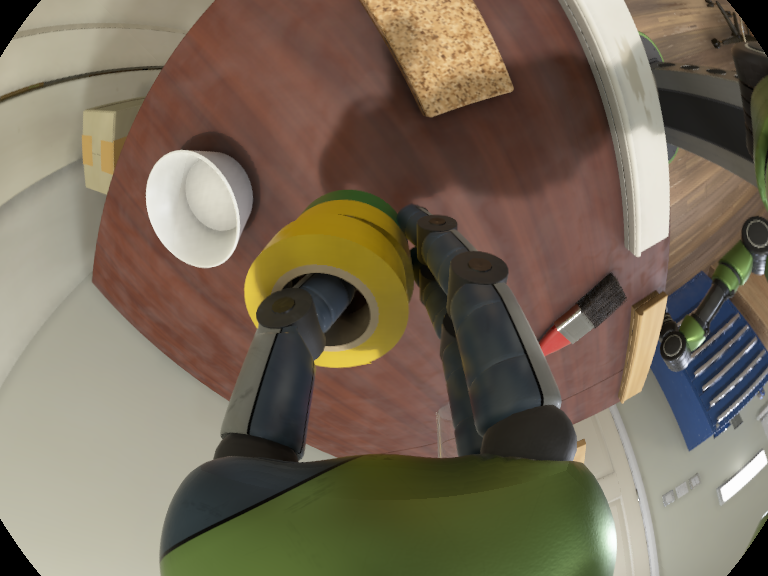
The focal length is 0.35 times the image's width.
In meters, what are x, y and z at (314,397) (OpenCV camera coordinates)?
(-0.113, 0.178, 0.406)

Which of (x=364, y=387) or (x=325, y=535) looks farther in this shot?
(x=364, y=387)

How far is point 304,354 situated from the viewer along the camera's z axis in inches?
2.86

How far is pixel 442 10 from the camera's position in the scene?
0.10m

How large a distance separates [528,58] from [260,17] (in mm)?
201

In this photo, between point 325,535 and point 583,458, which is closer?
point 325,535

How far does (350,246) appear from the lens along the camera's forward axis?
0.266ft

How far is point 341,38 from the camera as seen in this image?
129 mm

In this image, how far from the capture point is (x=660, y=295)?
23.0 centimetres

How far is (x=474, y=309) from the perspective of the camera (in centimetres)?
6.3

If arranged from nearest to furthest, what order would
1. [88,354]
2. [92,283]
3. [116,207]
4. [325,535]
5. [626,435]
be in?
1. [325,535]
2. [116,207]
3. [88,354]
4. [92,283]
5. [626,435]

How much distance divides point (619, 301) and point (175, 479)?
752mm

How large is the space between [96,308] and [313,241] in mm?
582

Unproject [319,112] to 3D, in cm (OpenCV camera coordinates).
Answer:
(-4.7, -12.9, 16.5)

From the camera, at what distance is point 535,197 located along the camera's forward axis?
19.5cm

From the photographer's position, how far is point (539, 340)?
0.986 ft

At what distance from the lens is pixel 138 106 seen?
0.649 feet

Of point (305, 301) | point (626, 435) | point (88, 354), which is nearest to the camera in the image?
point (305, 301)

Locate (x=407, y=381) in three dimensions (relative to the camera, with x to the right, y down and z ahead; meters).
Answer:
(0.033, 0.130, 0.359)

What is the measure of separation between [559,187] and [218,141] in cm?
29.3

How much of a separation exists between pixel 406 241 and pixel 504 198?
0.429 feet

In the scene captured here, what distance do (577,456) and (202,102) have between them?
102.2cm

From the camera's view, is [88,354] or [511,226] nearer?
[511,226]
